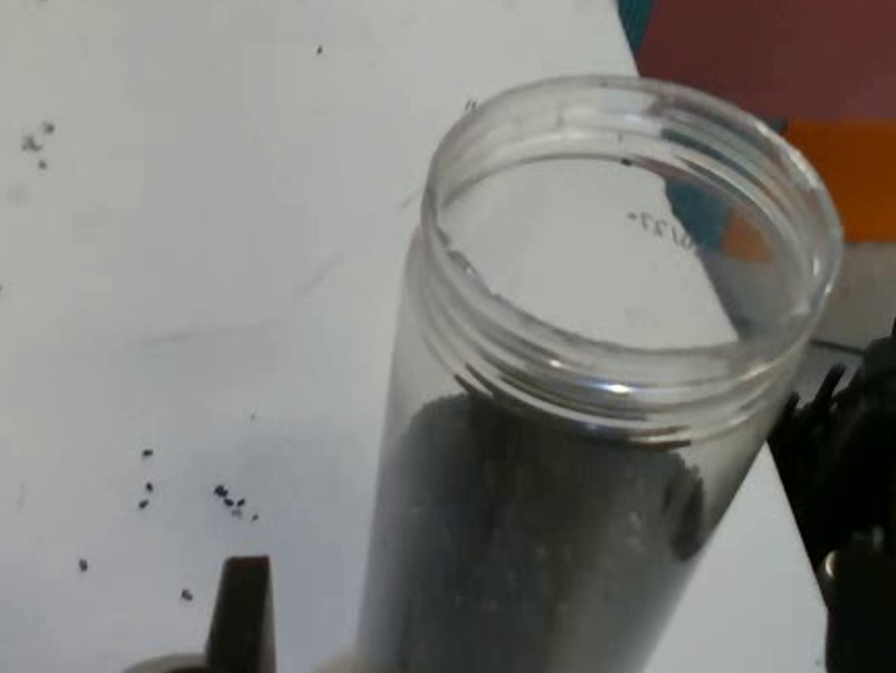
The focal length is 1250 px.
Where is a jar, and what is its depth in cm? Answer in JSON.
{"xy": [532, 348], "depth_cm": 17.8}
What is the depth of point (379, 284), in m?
0.426
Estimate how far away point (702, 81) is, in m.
1.060
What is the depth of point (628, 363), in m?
0.175
